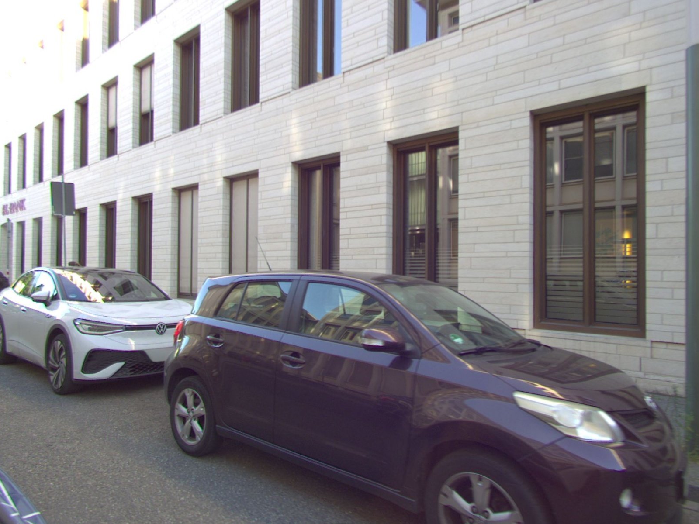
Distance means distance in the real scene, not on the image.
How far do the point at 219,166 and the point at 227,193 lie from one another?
0.67 meters

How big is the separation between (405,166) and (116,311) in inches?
204

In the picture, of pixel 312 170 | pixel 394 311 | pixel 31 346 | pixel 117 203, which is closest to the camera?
pixel 394 311

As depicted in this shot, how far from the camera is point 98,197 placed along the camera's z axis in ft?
49.3

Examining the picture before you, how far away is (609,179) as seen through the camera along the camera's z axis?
1029 centimetres

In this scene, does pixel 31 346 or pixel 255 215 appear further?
pixel 255 215

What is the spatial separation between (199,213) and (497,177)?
25.0 ft

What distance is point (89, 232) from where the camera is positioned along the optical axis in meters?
15.5

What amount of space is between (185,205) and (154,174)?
1.57 metres

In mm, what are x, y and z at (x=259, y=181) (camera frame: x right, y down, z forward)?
(-2016, -1746, 9674)

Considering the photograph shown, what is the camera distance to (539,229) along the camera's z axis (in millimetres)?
6206

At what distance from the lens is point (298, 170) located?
9.19 m

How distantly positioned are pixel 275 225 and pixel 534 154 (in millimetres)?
5271

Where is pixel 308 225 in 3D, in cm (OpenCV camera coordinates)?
(-87, -76, 922)

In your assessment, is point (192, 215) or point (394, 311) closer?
point (394, 311)

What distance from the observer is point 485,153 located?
650 cm

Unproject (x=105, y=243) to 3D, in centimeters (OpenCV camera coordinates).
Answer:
(-855, -61, 1510)

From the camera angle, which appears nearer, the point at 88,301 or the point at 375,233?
the point at 88,301

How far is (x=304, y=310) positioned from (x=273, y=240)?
16.3 feet

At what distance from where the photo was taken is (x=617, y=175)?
403 inches

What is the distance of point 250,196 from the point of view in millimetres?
10242

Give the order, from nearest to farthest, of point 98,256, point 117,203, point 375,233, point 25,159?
point 375,233 < point 117,203 < point 98,256 < point 25,159

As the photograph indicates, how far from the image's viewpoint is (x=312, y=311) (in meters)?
4.66
